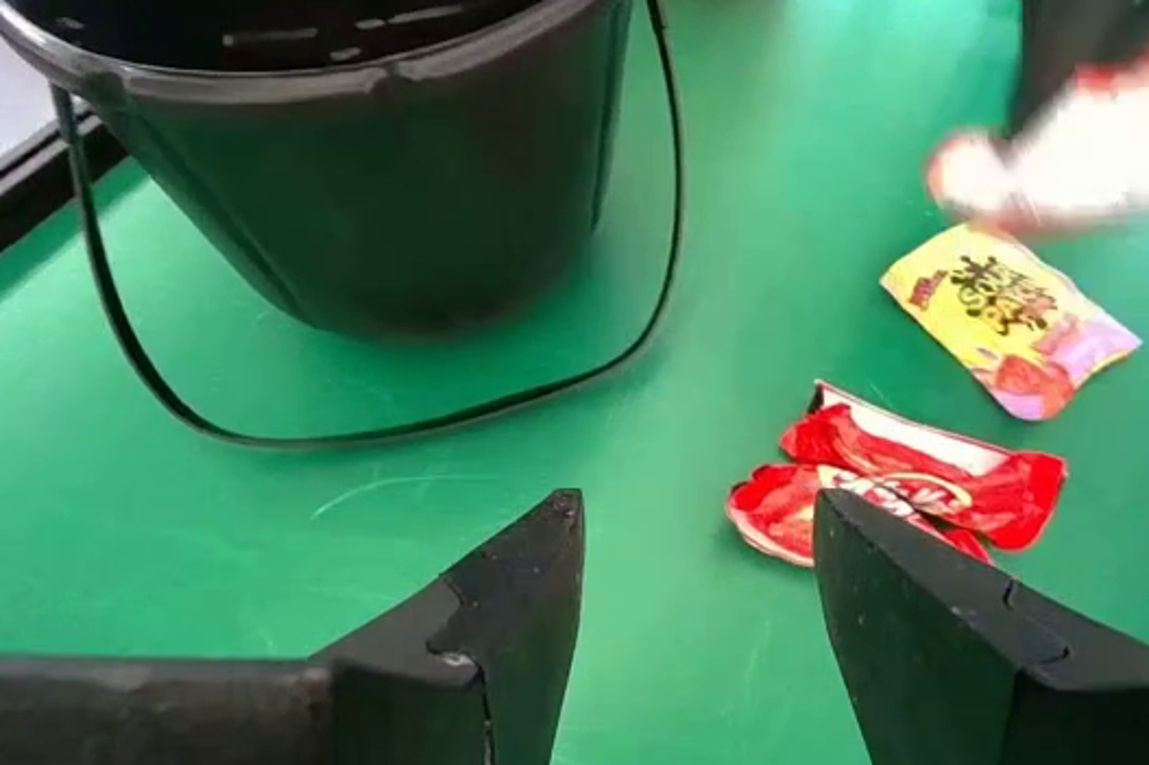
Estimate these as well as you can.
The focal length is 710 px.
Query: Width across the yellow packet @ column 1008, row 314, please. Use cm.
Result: approx. 8.0 cm
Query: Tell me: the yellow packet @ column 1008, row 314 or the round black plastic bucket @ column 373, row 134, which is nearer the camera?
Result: the round black plastic bucket
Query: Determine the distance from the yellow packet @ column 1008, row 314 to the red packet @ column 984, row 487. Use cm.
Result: approx. 8.7 cm
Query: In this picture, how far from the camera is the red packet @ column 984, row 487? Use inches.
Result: approx. 8.7 in
